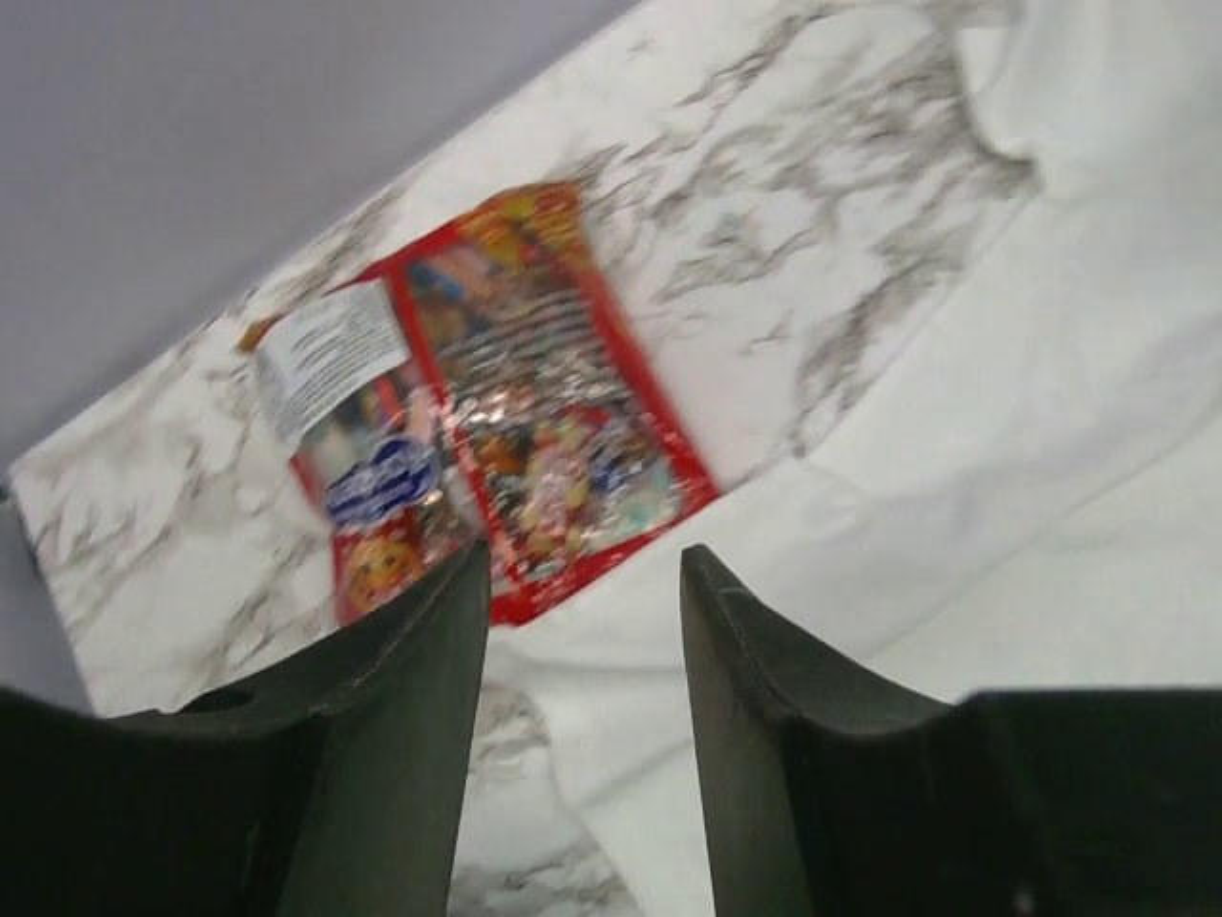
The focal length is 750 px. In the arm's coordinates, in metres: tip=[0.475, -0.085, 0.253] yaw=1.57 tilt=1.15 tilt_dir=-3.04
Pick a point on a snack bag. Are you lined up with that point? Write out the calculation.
Snack bag: at (520, 428)
Where the gripper would land if lowered straight down: (703, 625)
Error right in the picture ≈ -0.080 m
Error up in the picture ≈ 0.092 m
Picture right, in the arm's axes = (cos(yaw), sin(yaw)) = (cos(1.57), sin(1.57)) = (0.001, 1.000)
Picture up, in the arm's axes = (-sin(yaw), cos(yaw)) = (-1.000, 0.001)
Move = error right × picture right + error up × picture up = -0.080 × (0.001, 1.000) + 0.092 × (-1.000, 0.001) = (-0.092, -0.080) m
New position = tip + move = (0.475, -0.085) + (-0.092, -0.080) = (0.383, -0.165) m
Distance to move = √((-0.092)² + (-0.080)²) = 0.122 m
Lined up (within 0.02 m)? 0.122 ≥ 0.02, so no
